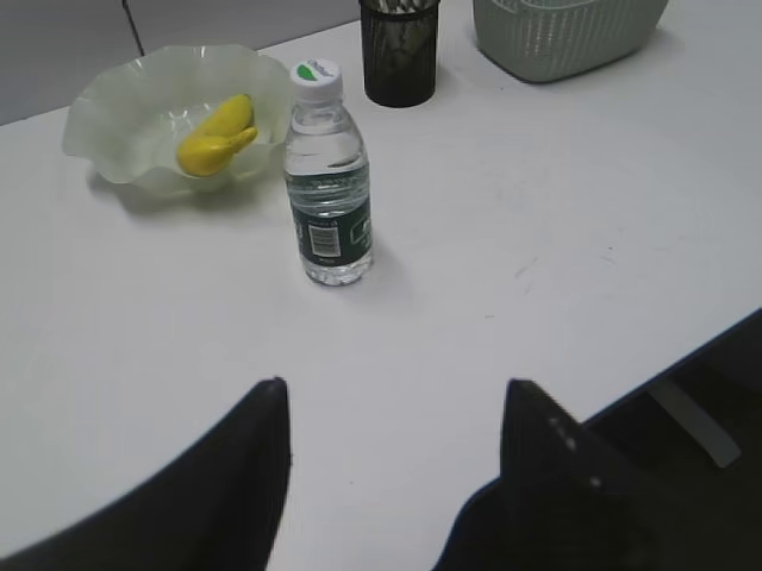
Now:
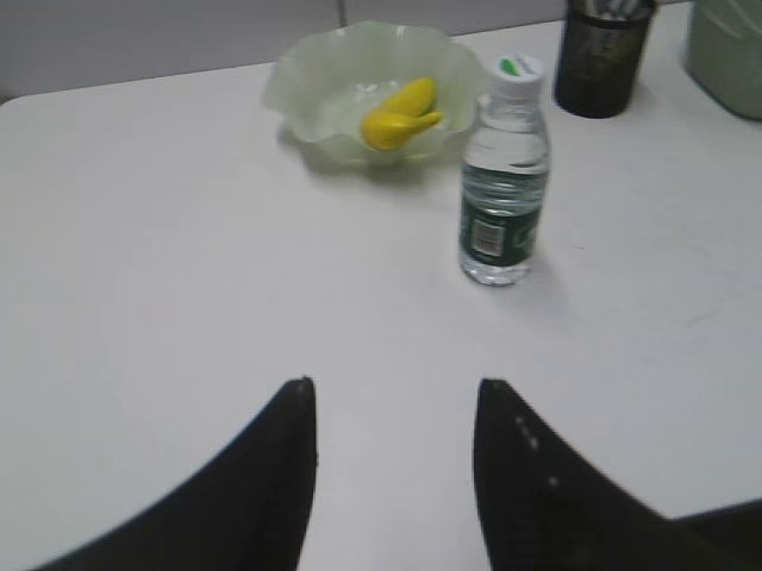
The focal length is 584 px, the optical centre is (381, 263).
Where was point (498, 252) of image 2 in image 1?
[337, 252]
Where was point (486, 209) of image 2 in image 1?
[317, 214]
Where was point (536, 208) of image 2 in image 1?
[363, 202]
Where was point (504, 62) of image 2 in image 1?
[300, 69]
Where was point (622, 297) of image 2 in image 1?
[463, 268]
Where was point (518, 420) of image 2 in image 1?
on the gripper
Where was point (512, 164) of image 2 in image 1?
[330, 165]
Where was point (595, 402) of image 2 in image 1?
[458, 371]
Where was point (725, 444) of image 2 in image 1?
[574, 378]
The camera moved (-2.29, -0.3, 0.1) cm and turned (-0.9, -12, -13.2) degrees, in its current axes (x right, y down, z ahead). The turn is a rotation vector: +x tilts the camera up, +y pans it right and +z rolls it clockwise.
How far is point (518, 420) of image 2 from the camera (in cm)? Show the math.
In image 1: it moves with the camera, so can't triangulate
Depth ≈ 9.8 cm
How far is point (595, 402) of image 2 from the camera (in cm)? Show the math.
In image 1: (458, 371)
Lens distortion: small
Corrected for the turn = (458, 371) rotated by (0.9, 12, 13.2) degrees = (559, 396)
Parallax in x = 559 − 595 = -36 px
Pixels from centre = 559 − 381 = 178 px
Depth = (focal length × move right − pixels from centre × move ahead) / parallax = (584 × (-2.29) − 178 × 0.1) / (-36) = (-1337.36 − 17.8) / (-36) = -1355.16 / (-36) = 37.6 cm
